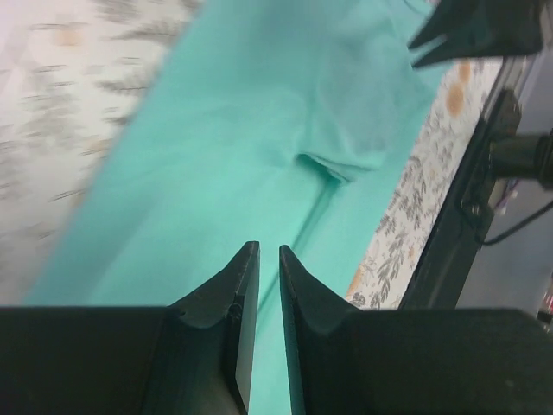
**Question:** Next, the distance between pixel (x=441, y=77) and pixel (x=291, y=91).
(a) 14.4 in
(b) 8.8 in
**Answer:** b

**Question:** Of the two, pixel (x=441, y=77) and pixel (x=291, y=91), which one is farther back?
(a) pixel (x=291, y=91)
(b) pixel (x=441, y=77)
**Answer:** b

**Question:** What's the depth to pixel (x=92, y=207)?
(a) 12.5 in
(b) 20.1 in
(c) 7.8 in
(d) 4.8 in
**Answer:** c

